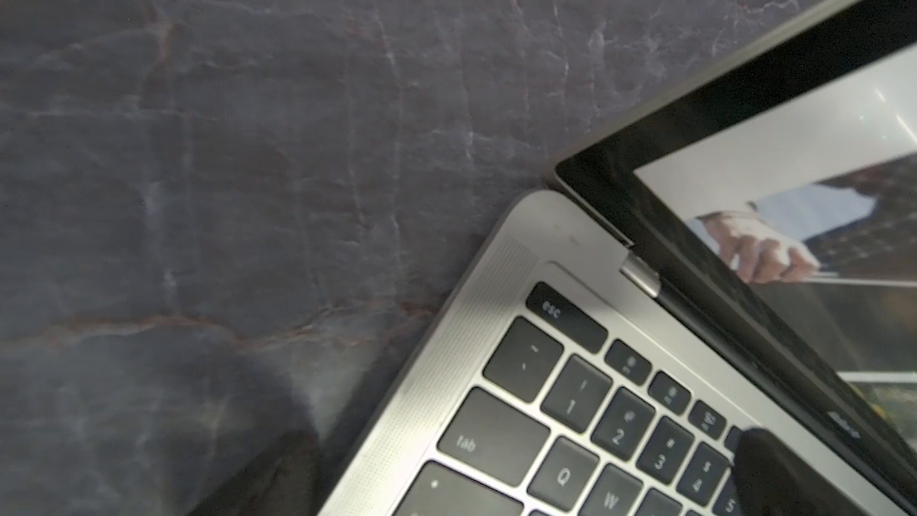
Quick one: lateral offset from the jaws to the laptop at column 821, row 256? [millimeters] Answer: 65 to the right
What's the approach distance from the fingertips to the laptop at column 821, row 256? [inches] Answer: 0.7
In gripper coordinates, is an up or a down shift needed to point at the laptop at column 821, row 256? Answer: up
